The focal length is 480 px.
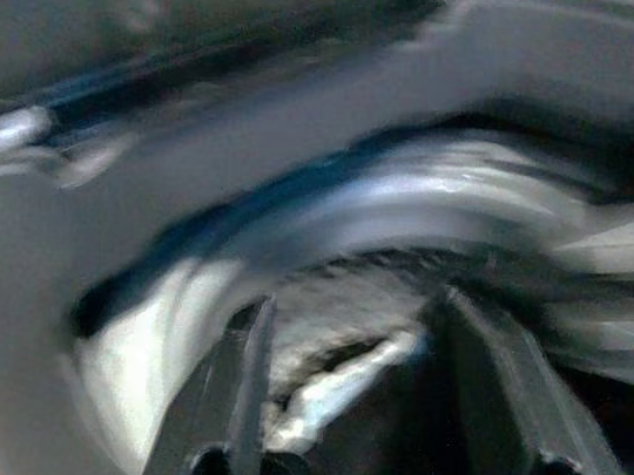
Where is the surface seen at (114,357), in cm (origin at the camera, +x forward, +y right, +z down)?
(29.7, -13.0, 7.7)

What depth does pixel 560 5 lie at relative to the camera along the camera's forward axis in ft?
1.18

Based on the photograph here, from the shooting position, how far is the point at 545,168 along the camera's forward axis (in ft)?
1.37

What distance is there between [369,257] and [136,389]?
298 mm

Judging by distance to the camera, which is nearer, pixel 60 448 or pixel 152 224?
pixel 60 448

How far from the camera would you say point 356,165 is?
433mm

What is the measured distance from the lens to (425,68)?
1.260ft

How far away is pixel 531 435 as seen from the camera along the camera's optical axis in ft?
0.22

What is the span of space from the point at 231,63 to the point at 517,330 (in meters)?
0.28

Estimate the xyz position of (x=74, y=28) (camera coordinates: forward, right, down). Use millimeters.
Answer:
(266, -138, -119)

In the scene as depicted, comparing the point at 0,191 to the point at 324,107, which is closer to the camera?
the point at 0,191

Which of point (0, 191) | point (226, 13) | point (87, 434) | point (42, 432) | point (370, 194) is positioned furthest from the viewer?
point (370, 194)

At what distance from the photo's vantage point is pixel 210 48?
0.31 meters

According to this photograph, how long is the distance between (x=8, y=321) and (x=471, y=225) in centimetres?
40.0

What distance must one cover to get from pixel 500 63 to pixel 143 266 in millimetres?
322

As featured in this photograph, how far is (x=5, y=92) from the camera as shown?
0.842ft

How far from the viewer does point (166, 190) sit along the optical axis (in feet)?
1.01

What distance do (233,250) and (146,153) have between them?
0.465 feet

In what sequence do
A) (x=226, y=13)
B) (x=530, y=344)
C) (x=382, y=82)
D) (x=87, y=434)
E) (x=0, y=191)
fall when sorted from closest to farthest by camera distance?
(x=530, y=344) < (x=87, y=434) < (x=0, y=191) < (x=226, y=13) < (x=382, y=82)

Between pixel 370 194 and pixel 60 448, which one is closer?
pixel 60 448

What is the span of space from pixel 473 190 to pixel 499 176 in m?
0.03

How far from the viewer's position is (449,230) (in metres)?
0.48

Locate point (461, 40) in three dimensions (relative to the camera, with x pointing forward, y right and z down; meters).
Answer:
(0.382, 0.114, -0.156)
